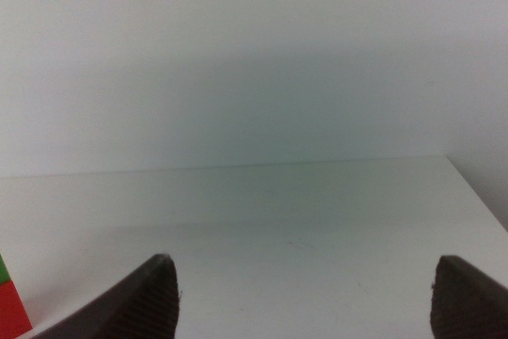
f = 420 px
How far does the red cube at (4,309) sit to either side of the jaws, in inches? 9.3 inches to the left.
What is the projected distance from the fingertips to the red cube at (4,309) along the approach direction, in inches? 7.4 inches.
